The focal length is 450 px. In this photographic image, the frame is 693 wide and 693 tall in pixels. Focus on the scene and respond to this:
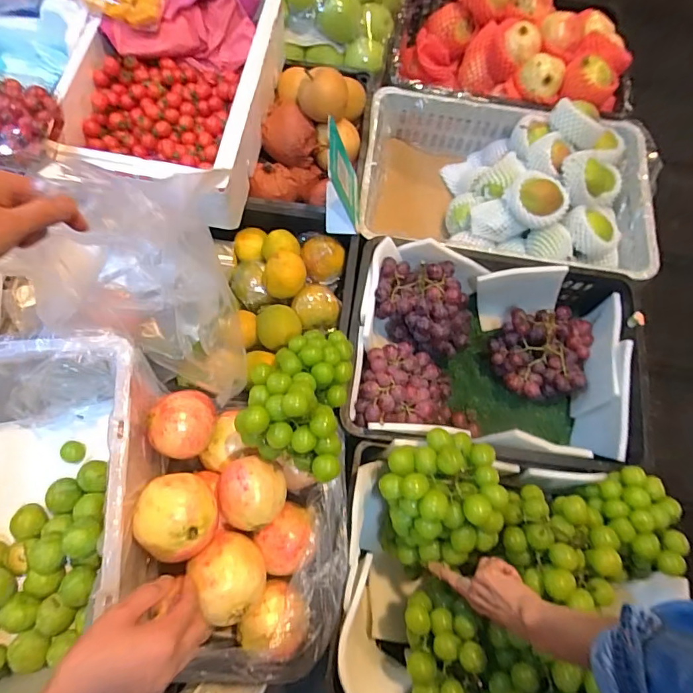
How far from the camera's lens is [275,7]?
2.353 ft

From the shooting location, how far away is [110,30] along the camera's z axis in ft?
2.38

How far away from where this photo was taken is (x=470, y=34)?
972 mm

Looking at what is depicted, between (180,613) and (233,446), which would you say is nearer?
(180,613)

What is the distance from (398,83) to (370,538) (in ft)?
2.74

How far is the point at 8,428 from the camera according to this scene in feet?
2.07

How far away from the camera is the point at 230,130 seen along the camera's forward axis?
0.71 metres

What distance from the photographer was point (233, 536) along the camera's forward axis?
1.867ft

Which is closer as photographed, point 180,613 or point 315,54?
point 180,613

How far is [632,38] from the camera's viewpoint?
1424mm

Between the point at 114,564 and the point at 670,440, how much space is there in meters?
1.13

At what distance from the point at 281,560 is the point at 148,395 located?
0.28 metres

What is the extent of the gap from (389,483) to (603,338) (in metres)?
0.52

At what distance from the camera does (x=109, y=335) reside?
516 millimetres

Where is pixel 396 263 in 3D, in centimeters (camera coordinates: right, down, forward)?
(8.1, -13.4, 73.2)

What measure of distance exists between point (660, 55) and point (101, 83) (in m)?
1.58

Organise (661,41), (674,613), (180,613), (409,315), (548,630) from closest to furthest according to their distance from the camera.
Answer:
(674,613), (180,613), (548,630), (409,315), (661,41)

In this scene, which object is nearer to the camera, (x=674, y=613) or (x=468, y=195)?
(x=674, y=613)

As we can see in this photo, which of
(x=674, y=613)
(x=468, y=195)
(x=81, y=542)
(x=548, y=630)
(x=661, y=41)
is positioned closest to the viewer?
(x=674, y=613)

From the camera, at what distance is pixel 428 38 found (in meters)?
0.97

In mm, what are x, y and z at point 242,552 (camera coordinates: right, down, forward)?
(-126, 250, 550)

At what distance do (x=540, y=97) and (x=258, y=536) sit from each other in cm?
92.1

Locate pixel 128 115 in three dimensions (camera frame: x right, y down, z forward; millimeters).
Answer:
(-354, -376, 739)
